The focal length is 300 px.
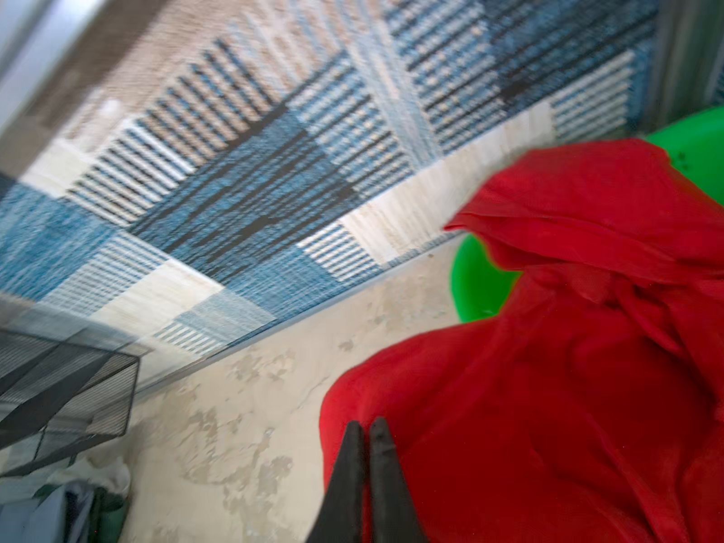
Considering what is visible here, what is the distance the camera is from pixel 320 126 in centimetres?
29.4

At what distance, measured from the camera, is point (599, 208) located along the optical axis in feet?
0.723

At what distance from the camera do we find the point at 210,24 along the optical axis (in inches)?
8.80

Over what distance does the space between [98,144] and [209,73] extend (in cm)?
13.0

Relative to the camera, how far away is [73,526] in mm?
457

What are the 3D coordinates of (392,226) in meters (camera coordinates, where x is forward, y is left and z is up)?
(0.407, -0.041, 0.055)

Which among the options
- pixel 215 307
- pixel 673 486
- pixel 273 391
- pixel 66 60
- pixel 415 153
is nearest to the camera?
pixel 673 486

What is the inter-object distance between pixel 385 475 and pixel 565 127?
0.376m

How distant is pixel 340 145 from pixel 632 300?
0.270 meters

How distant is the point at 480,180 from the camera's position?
36.0 centimetres

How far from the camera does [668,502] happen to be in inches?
5.48

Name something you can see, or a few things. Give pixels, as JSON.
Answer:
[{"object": "red shirt", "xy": [593, 376]}]

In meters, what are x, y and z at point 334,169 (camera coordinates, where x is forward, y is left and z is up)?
(0.332, 0.030, 0.104)

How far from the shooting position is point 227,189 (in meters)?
0.338

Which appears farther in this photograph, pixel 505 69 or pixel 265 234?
pixel 265 234

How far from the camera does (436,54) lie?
257mm

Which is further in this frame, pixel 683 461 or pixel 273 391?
pixel 273 391

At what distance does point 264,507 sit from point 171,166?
391 millimetres
